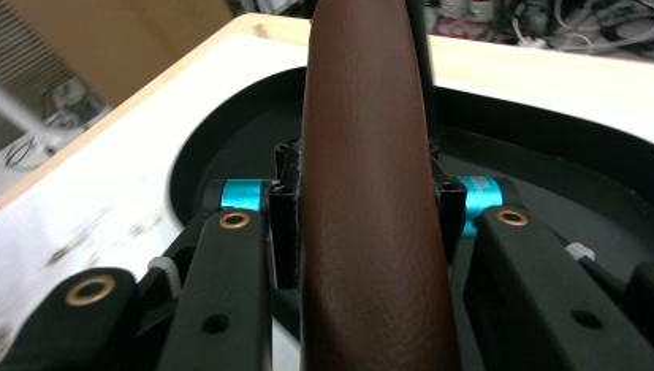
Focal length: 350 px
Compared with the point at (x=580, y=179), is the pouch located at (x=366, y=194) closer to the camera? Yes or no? yes
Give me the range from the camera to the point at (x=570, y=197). approx. 0.161 meters
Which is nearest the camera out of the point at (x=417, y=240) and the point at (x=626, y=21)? the point at (x=417, y=240)
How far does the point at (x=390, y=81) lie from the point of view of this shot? approx. 0.090 meters
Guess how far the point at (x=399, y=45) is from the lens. approx. 0.096 meters
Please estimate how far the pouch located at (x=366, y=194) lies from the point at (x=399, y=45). approx. 0.046 meters
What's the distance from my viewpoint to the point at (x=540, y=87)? approx. 0.221 meters
